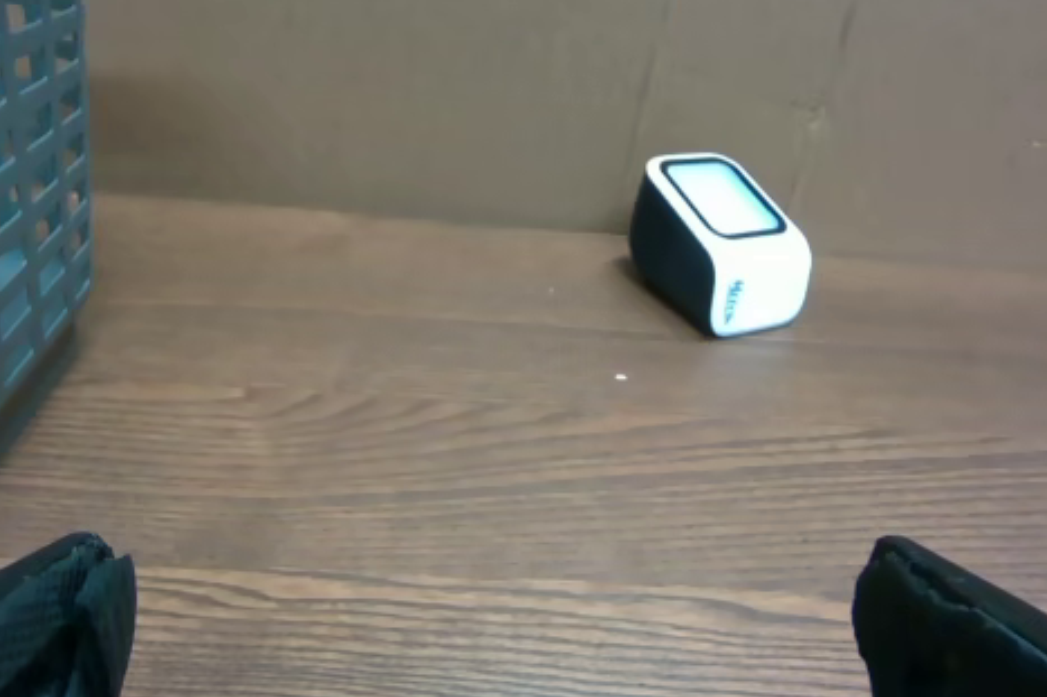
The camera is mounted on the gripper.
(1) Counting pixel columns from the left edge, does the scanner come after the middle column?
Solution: yes
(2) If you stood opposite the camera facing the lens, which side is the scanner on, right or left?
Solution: left
